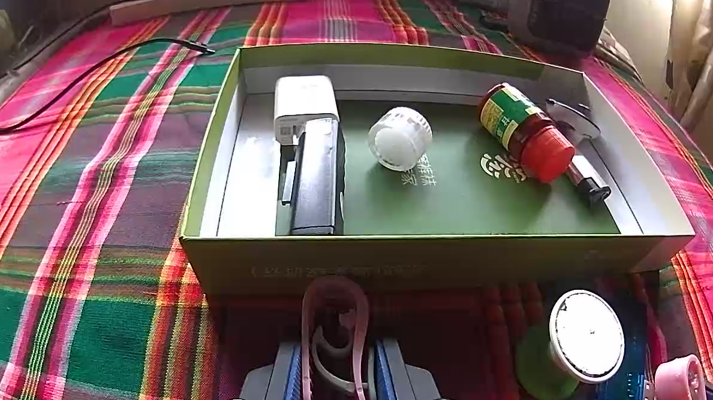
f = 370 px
Query: the pink clip or the white cap nearer to camera
Use a full sentence.
Result: Of the pink clip and the white cap, nearest the camera position is the pink clip.
Query: With the gripper opened to 5 cm, will the white cap fit between the fingers?
Result: yes
Query: Tell me how far into the scene the black case sits, measured from the camera. I need it in centimeters. Use a full sentence.
Result: The distance from the camera to the black case is 13.6 cm.
